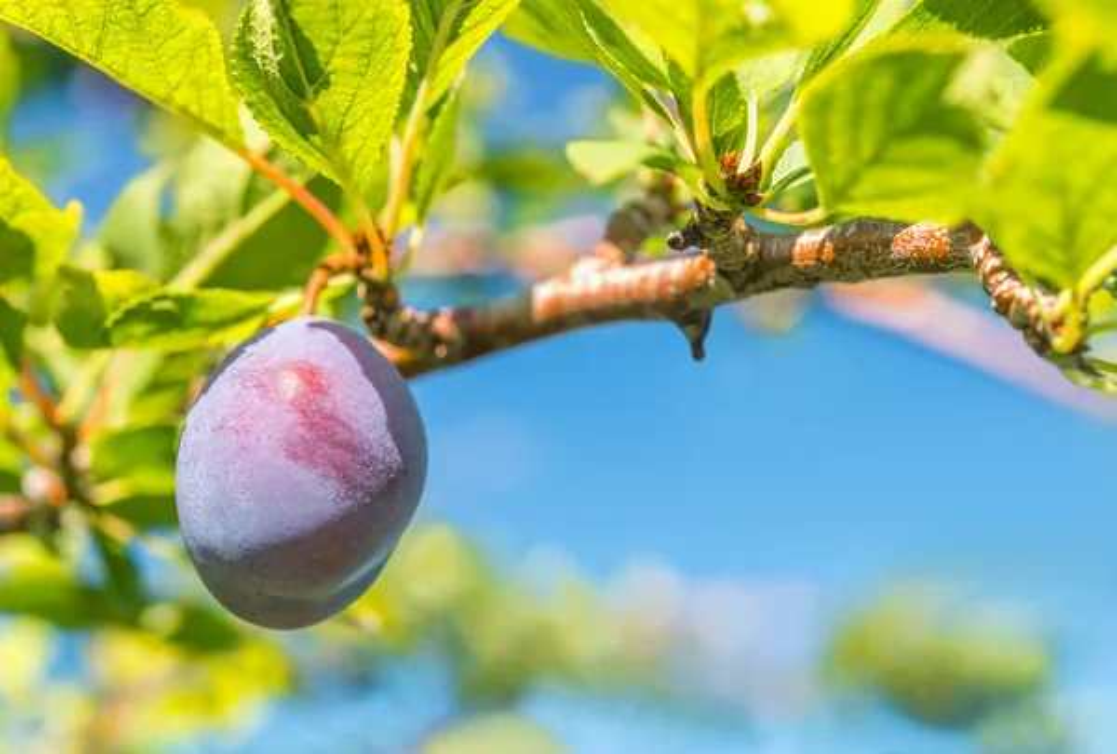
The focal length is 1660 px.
Is the sunlit leaf at pixel (x=892, y=133) small enough across to fit a 0.98 centimetres opening? No.
How wide should I open the fingers to get around the ripe fruit on branch at pixel (x=298, y=473)? Give it in centimeters. Round it. Spell it out. Four centimetres.
What is the direct line distance between the ripe fruit on branch at pixel (x=298, y=473) and the sunlit leaf at pixel (x=892, y=133)? Give it in centimeters. Round it. Spell it out. Eleven centimetres.
